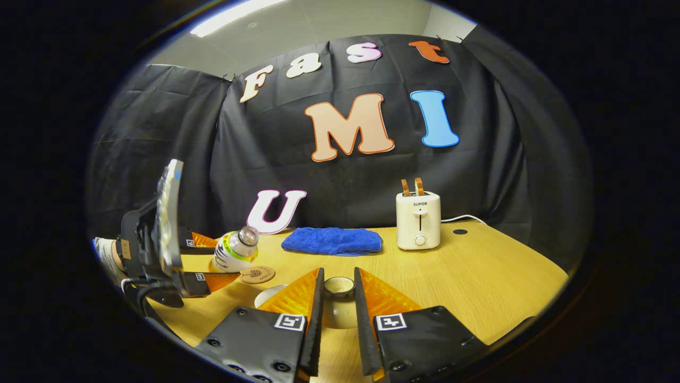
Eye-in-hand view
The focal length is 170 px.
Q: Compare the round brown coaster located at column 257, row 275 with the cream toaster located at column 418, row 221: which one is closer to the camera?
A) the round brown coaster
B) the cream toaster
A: A
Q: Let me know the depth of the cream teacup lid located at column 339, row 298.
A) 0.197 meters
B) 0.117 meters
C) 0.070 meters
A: B
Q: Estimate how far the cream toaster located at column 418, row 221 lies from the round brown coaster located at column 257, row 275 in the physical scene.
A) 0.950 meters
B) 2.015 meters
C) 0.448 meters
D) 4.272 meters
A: C
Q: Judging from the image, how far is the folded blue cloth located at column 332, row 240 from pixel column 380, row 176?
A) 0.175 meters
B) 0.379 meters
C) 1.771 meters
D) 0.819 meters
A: B
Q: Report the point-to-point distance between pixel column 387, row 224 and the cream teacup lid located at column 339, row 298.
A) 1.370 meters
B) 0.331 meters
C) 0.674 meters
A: C
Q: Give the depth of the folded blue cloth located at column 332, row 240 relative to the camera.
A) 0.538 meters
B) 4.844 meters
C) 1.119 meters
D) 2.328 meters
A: A
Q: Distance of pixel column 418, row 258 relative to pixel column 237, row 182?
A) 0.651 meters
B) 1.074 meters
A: B
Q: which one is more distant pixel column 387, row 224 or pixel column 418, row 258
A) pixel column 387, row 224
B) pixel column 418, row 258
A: A
